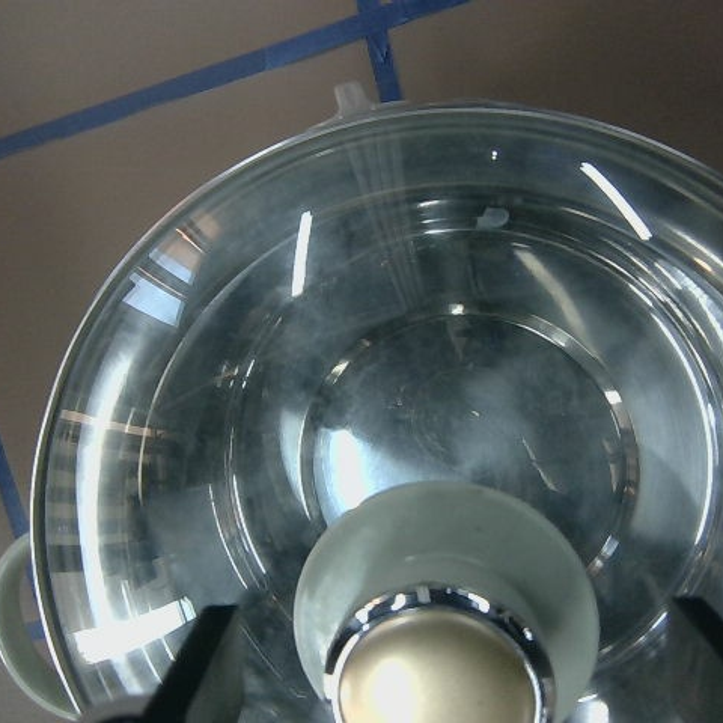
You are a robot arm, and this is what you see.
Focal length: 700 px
What lateral correction lines the TCP up with the knob at (x=436, y=681)? Reply in plain English. 0.005 metres left, approximately.
Where along the depth axis is the knob at (x=436, y=681), counting from the camera? Reply in plain English. The knob at (x=436, y=681) sits about 0.130 metres away.
